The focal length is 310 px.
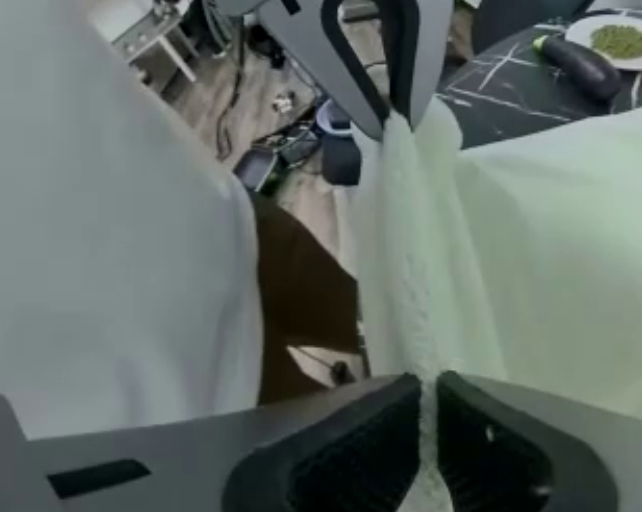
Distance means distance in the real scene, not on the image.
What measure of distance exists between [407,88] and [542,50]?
309 millimetres

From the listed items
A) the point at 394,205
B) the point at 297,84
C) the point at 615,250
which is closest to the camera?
the point at 394,205

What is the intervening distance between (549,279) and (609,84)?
22.8 centimetres

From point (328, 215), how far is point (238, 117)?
5.085ft

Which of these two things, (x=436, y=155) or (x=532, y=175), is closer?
(x=436, y=155)

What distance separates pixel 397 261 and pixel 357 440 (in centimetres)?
6.9

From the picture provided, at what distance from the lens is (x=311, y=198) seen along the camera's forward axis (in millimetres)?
1510

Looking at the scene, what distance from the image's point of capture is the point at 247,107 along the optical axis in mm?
2483

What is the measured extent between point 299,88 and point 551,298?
7.835 feet

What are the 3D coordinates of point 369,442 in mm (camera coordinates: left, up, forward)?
(-11, -51, 81)

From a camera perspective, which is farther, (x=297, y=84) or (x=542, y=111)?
(x=297, y=84)

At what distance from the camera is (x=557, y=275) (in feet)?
0.59

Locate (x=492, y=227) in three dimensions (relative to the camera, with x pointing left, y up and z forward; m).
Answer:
(-0.132, 0.021, 0.218)

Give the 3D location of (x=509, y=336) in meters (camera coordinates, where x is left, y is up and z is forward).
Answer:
(-0.124, -0.059, 0.185)

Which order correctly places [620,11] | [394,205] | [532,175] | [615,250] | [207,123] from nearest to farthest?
[394,205]
[615,250]
[532,175]
[620,11]
[207,123]

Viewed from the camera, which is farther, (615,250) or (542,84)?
(542,84)

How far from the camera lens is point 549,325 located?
0.564 ft

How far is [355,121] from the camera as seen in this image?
0.550 feet

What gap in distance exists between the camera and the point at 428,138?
0.572ft

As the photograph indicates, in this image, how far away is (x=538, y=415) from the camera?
6.5 centimetres

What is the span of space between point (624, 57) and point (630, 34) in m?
0.06

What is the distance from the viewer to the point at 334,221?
1368 mm

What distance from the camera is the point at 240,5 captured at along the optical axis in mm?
127
